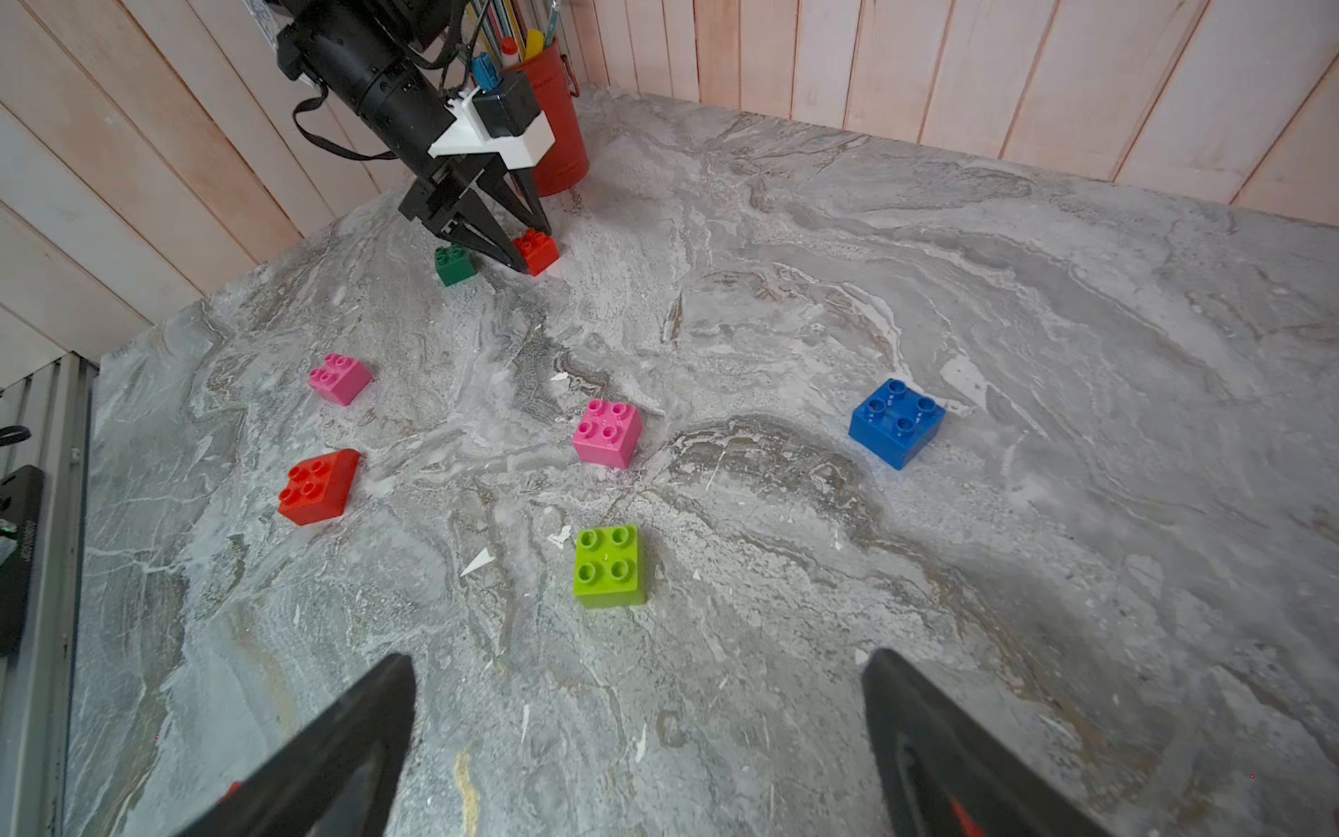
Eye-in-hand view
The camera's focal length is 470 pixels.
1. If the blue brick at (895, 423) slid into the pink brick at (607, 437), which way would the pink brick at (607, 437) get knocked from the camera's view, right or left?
Left
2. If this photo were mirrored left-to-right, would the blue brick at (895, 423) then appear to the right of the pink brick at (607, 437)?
No
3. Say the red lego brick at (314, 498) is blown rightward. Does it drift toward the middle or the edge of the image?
The middle
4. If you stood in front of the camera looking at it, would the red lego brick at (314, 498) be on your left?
No
